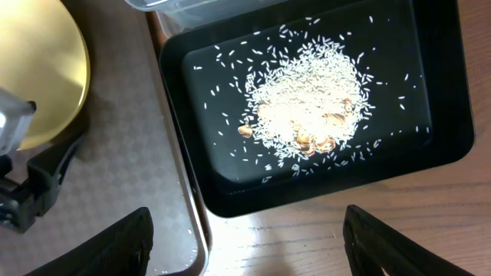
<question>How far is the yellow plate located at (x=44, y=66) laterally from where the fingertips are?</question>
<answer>left 22cm</answer>
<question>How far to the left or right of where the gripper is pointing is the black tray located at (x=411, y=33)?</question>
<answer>right 18cm</answer>
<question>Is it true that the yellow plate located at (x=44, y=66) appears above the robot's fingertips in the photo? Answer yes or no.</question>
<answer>yes</answer>
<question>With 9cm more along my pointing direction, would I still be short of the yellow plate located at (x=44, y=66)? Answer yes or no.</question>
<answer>yes</answer>
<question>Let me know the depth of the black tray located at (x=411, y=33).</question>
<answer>roughly 26cm</answer>
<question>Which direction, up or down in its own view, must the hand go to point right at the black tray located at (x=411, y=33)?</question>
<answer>up</answer>
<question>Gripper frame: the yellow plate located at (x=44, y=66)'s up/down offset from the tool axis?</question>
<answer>up 3cm</answer>
